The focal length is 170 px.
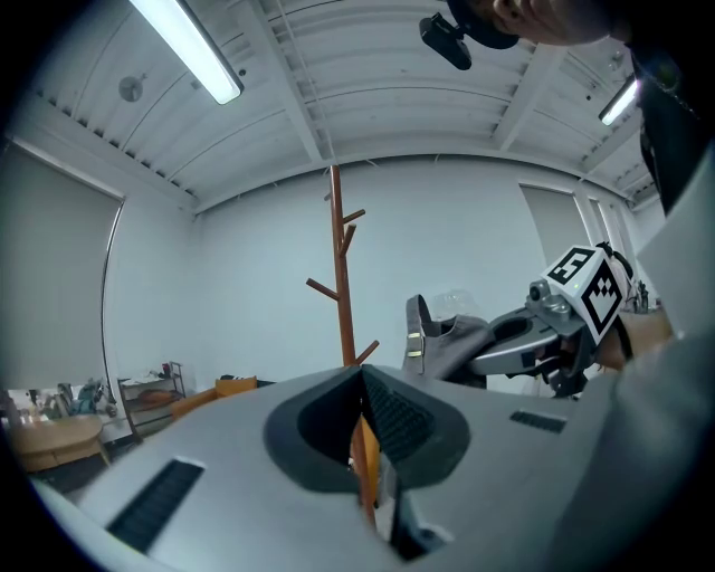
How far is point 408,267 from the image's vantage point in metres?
1.358

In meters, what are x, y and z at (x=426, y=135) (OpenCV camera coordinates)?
(0.684, -1.538, 1.313)

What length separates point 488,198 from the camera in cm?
134.9

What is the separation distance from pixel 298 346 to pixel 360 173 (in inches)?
71.21

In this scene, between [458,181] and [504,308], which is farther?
[458,181]

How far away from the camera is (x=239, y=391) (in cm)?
125.1

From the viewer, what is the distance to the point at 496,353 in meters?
0.132

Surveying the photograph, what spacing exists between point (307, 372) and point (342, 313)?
48.54 inches

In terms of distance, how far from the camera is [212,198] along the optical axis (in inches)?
63.51

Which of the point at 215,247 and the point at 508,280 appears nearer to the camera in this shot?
the point at 508,280

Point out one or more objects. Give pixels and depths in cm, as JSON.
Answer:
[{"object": "cap", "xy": [448, 341], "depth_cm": 16.8}]

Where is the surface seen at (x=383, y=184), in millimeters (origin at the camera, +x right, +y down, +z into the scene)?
(243, -1003, 1513)

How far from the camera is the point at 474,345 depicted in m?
0.152

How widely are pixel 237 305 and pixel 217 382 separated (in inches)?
33.67

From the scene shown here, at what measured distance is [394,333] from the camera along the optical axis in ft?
4.237

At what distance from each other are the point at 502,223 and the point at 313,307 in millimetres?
1962

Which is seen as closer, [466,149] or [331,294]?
[331,294]

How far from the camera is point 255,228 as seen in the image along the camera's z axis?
1651mm
